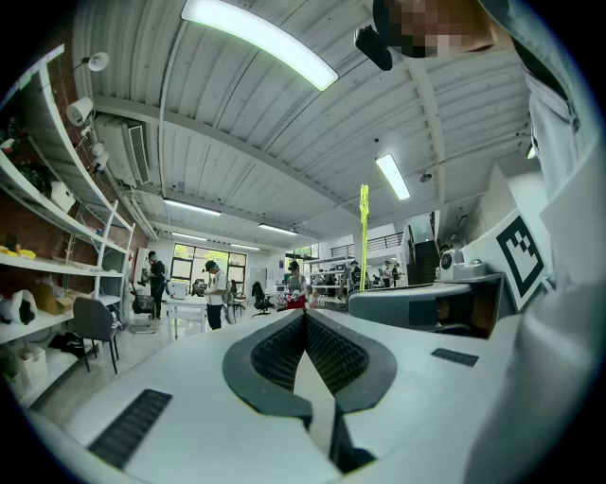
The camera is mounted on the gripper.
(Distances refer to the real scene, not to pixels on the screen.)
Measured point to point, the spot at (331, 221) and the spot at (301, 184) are 2.30 m apart.
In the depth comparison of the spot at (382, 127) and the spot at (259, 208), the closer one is the spot at (382, 127).
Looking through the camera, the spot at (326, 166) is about 2.27 m away.
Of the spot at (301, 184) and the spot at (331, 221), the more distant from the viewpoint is the spot at (331, 221).
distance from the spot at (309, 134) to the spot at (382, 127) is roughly 0.99 m
